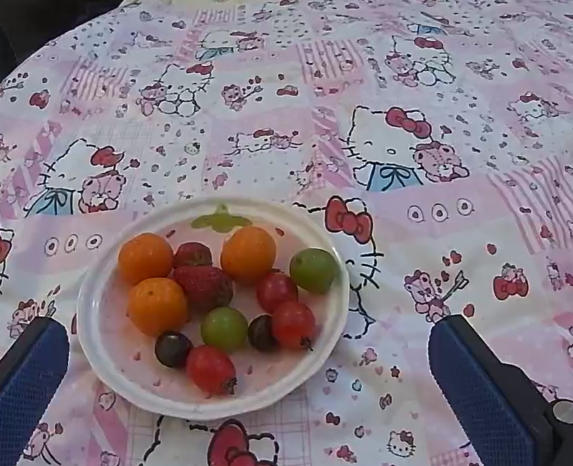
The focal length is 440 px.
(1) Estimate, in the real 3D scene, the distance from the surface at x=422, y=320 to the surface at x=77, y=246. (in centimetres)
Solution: 28.8 centimetres
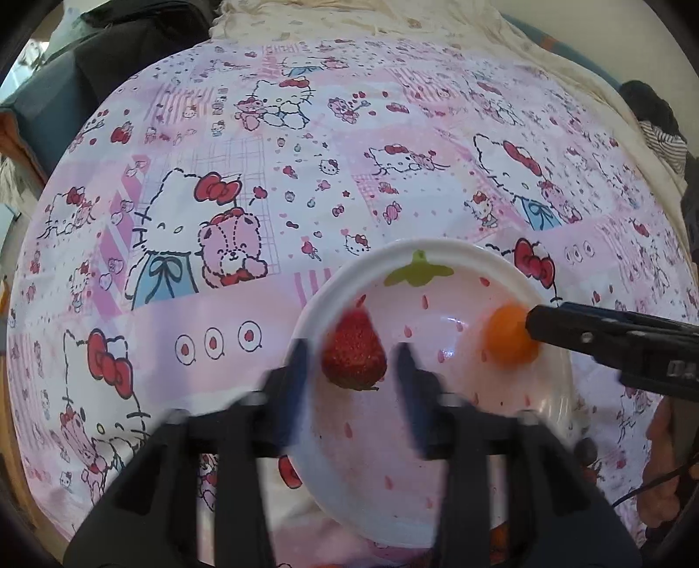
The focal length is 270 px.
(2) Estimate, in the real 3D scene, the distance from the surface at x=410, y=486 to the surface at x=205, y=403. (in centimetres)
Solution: 13.1 centimetres
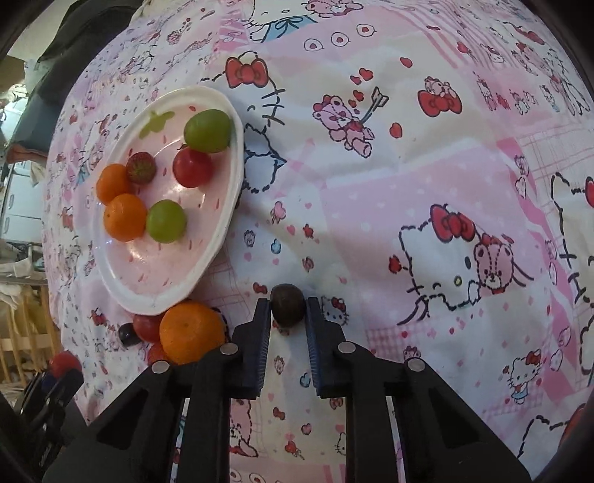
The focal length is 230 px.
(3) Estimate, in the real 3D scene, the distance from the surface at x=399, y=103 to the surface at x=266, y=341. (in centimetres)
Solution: 14.9 centimetres
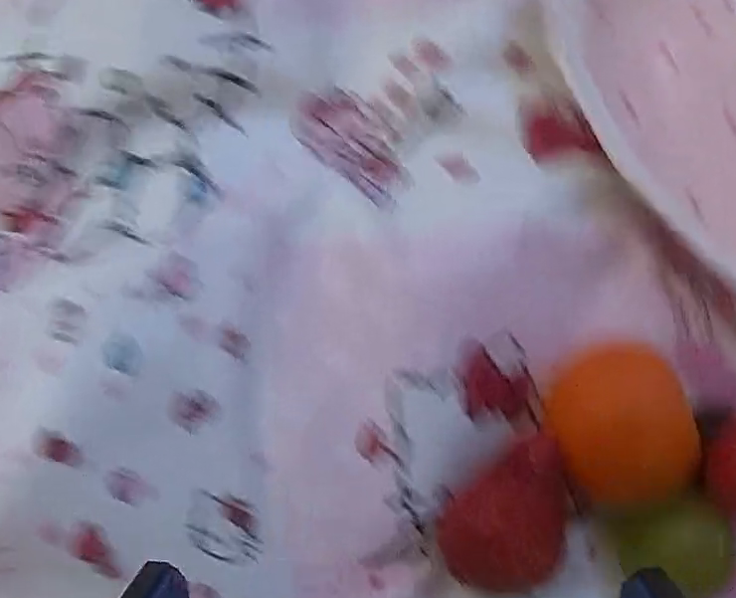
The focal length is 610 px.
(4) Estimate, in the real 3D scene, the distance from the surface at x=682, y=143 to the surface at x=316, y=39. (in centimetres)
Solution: 13.6 centimetres
